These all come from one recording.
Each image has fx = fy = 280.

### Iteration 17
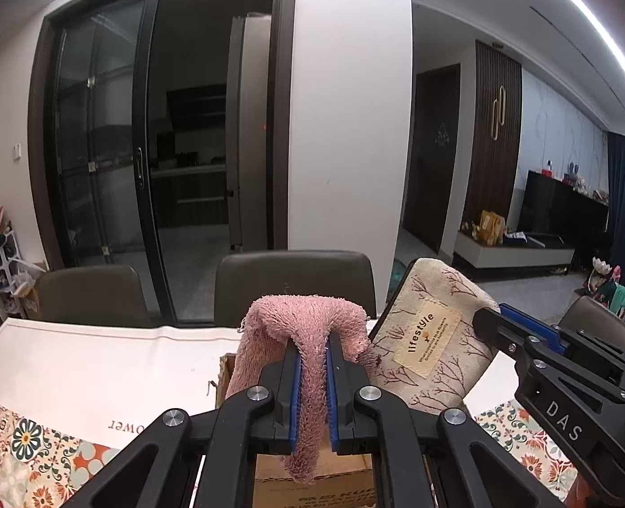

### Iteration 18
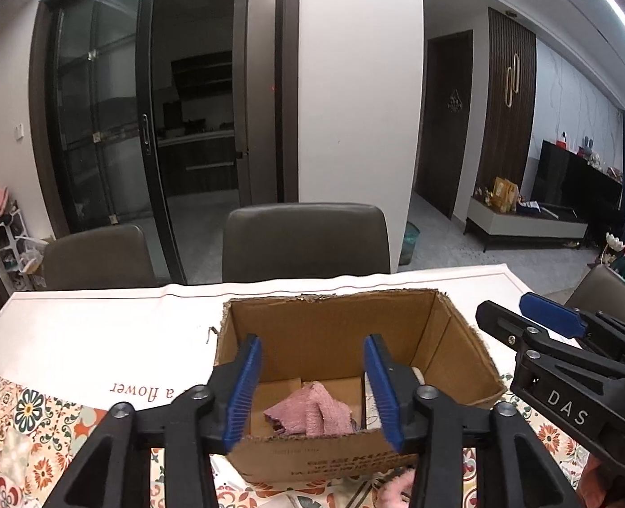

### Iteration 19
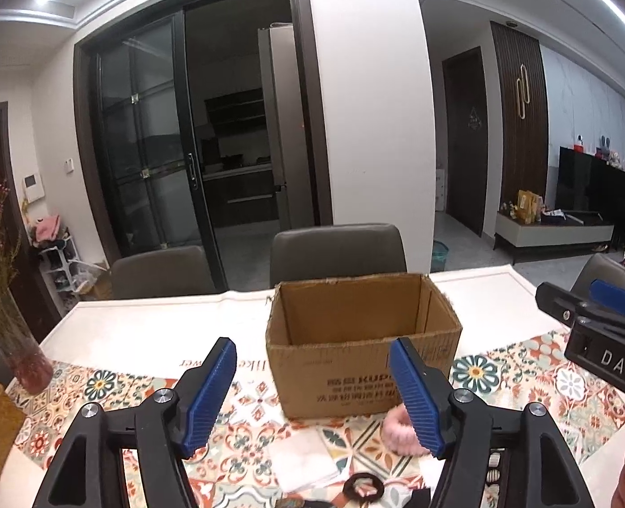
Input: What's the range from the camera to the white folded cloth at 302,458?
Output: 27.9 cm.
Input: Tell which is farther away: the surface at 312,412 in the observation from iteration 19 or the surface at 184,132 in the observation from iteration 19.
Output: The surface at 184,132 in the observation from iteration 19.
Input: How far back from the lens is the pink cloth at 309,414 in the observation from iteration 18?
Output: 25.8 cm.
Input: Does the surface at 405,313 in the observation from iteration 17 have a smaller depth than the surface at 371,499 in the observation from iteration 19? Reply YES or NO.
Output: YES.
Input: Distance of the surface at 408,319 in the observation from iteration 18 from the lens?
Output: 29.2 cm.
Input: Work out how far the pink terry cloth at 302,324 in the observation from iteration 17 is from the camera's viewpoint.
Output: 11.3 cm.
